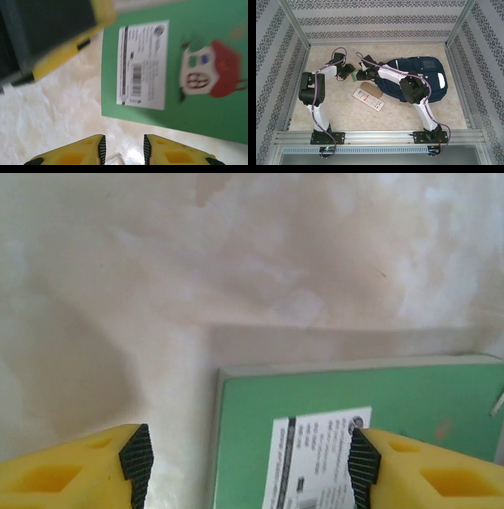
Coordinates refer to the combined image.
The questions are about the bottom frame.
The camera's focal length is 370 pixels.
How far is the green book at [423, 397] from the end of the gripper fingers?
Approximately 3.2 inches.

